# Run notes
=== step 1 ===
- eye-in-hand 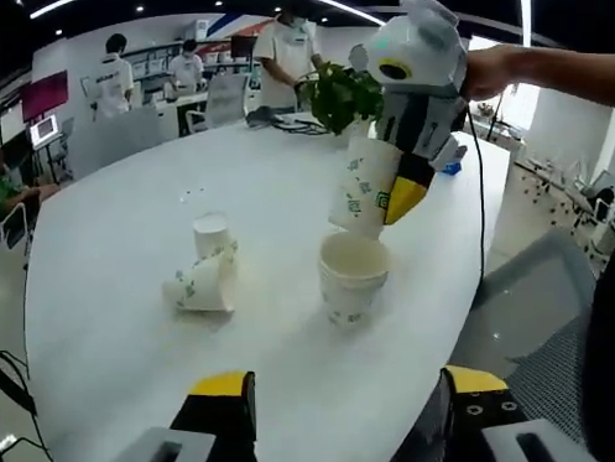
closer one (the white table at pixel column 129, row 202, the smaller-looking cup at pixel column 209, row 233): the smaller-looking cup
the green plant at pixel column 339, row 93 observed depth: 29.6 inches
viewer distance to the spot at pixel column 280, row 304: 13.0 inches
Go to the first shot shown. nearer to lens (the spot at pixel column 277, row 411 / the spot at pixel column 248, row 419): the spot at pixel column 248, row 419
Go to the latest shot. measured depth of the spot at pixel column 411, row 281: 14.5 inches
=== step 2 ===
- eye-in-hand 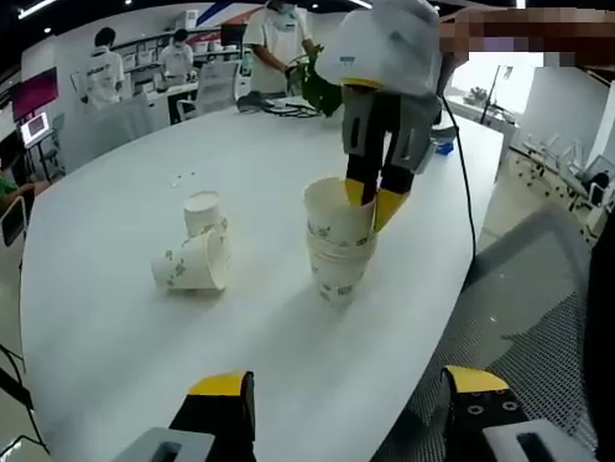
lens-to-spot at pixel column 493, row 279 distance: 12.3 inches
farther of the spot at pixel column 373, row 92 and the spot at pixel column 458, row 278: the spot at pixel column 458, row 278
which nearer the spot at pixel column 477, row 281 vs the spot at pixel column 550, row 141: the spot at pixel column 477, row 281
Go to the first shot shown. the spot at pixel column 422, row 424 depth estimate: 7.7 inches
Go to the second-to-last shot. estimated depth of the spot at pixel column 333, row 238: 10.9 inches
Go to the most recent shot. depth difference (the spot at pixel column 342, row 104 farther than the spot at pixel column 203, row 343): 23.0 inches
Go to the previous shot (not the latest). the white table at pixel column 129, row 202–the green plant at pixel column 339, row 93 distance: 27.1 inches
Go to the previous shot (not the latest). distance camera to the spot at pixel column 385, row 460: 6.6 inches
